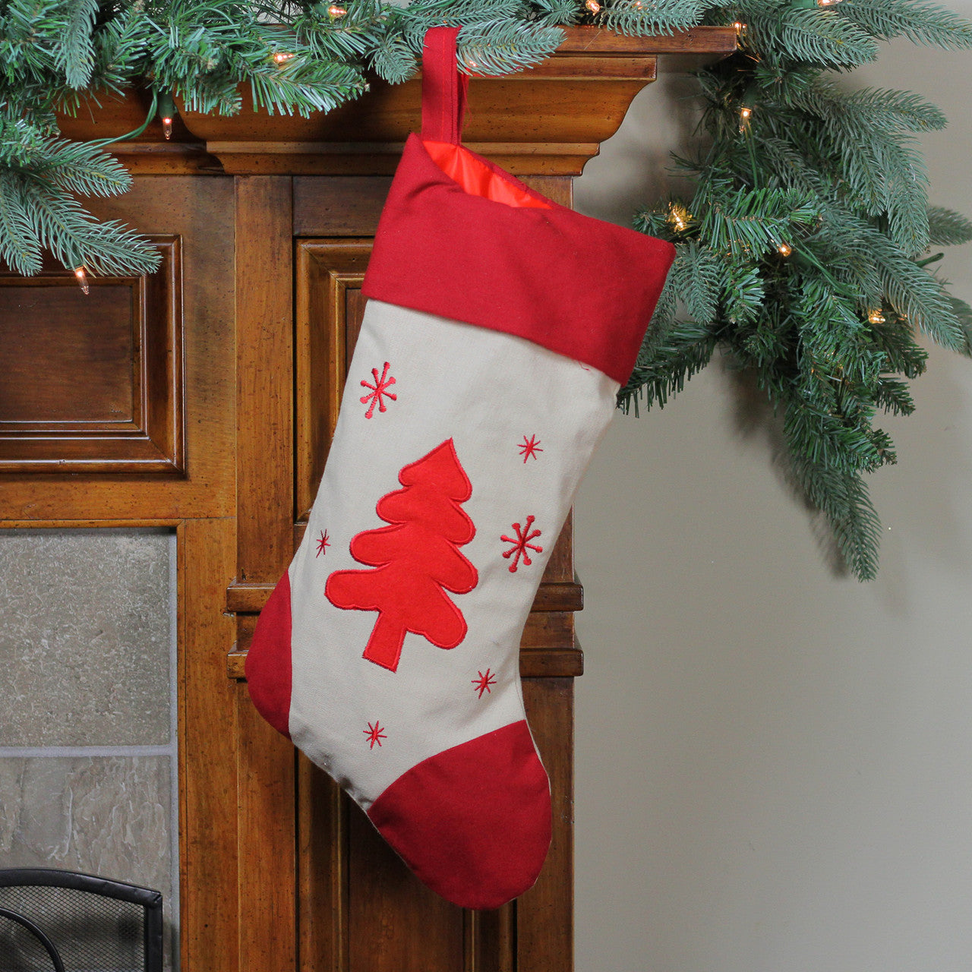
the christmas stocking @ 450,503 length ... 438 millimetres
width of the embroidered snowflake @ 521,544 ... 24 millimetres
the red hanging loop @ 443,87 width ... 24 millimetres
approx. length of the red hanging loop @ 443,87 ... 60 millimetres
